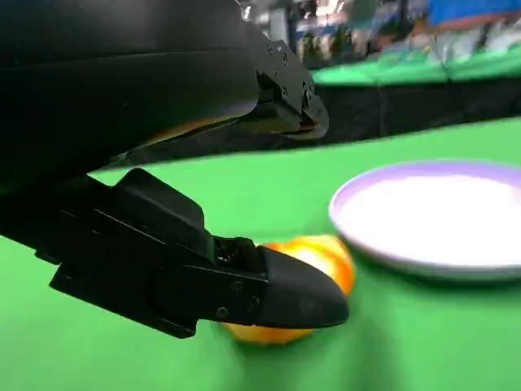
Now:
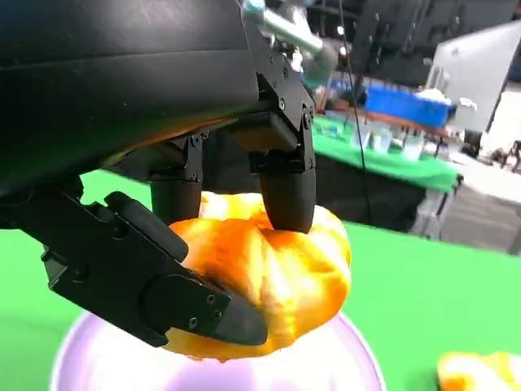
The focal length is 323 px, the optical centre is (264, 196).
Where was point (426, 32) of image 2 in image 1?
out of view
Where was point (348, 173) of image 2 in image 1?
[435, 91]
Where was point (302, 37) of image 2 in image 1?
out of view
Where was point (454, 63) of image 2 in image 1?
out of view
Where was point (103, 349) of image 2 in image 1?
[349, 228]
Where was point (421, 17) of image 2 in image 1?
out of view
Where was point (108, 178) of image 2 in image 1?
[245, 159]
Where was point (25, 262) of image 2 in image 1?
[247, 212]
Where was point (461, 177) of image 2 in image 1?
out of view
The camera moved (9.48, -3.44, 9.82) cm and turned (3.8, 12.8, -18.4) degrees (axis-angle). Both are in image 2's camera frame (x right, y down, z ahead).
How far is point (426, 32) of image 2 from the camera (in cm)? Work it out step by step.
Match in image 1: out of view, so can't triangulate
Estimated depth ≈ 209.3 cm
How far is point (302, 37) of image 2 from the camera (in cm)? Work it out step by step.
Match in image 1: out of view, so can't triangulate
Estimated depth ≈ 147.1 cm
